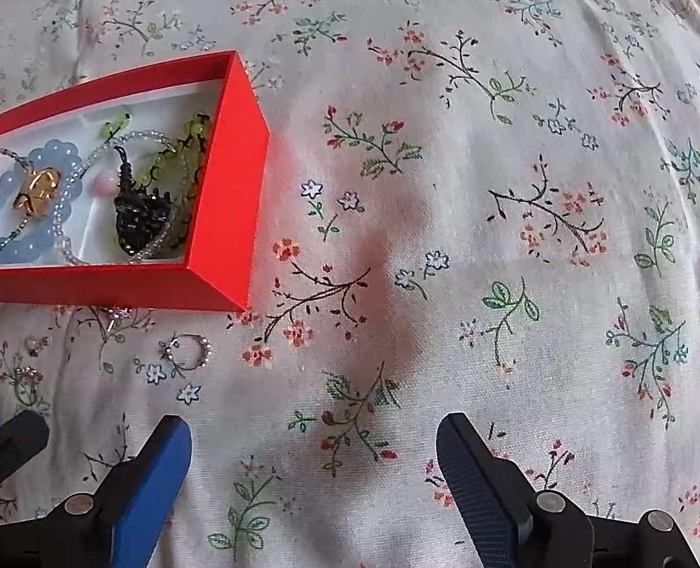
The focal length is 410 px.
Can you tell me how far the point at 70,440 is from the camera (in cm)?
15.3

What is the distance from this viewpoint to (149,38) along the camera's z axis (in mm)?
219

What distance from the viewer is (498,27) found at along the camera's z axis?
19.2cm

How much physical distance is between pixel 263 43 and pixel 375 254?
145 millimetres

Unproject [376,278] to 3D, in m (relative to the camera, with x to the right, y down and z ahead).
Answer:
(0.010, -0.002, 0.163)

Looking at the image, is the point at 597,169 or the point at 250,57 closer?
the point at 597,169

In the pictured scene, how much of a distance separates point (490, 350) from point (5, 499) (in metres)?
0.252

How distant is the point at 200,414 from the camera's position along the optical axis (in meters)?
0.151

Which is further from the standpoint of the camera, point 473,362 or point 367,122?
point 367,122

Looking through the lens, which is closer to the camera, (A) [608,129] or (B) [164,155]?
(B) [164,155]

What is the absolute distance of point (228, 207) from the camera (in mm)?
145

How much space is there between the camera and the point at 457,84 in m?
0.183

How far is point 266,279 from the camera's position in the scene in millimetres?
171

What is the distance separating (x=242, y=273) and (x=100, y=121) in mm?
104

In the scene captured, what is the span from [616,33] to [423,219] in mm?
195

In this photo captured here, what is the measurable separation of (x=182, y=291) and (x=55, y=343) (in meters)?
0.097

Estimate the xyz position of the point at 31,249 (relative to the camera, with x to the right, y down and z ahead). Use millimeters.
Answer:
(-136, -18, 140)

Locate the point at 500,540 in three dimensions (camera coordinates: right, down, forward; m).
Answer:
(0.032, 0.051, 0.068)

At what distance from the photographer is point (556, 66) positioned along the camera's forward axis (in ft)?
0.605

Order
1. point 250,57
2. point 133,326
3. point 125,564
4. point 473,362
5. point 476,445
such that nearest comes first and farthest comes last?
point 125,564 → point 476,445 → point 473,362 → point 133,326 → point 250,57

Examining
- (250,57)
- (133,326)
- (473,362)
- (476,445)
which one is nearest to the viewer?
(476,445)

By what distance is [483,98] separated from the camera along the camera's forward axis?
18.1 centimetres

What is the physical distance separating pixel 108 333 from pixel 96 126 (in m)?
0.100
